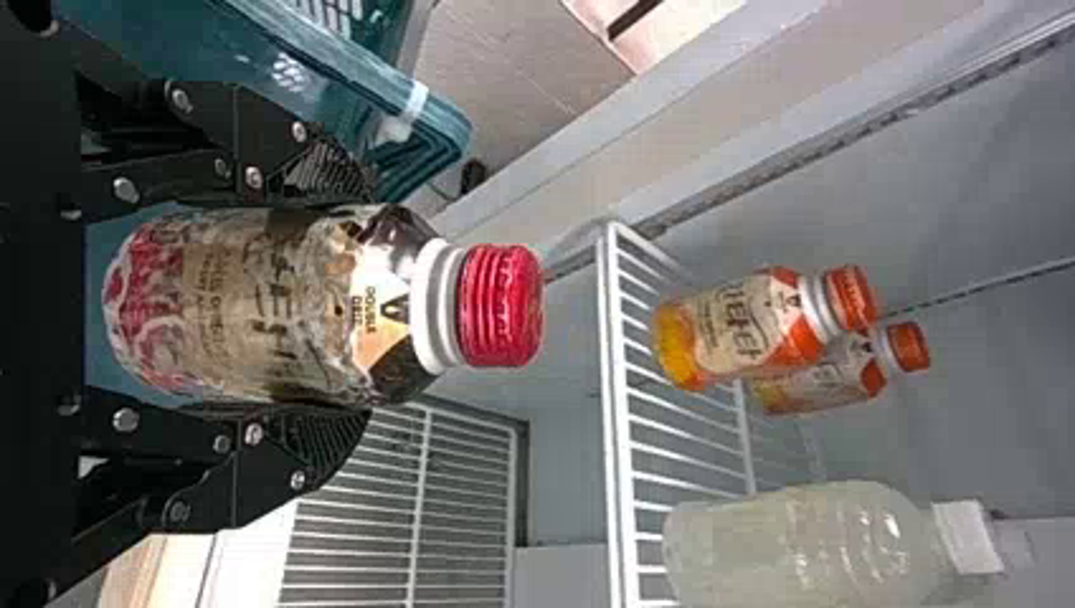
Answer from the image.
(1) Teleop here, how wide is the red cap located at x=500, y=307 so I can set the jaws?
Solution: 0.027 m.
